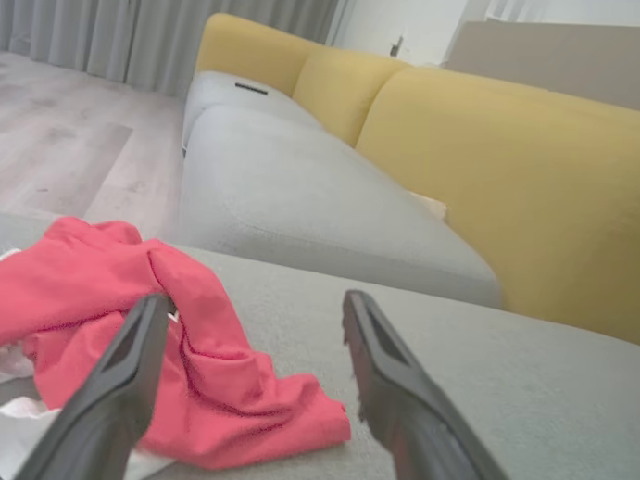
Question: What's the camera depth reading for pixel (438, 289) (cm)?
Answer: Approximately 80.9 centimetres.

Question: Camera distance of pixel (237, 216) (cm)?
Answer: About 71.2 centimetres from the camera.

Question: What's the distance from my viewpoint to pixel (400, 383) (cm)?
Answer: Approximately 7.8 centimetres.

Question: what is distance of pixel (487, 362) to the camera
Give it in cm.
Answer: Its depth is about 43.7 centimetres.

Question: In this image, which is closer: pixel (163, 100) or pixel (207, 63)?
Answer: That would be pixel (207, 63).

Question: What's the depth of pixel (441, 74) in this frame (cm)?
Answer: Depth: 147.6 centimetres.

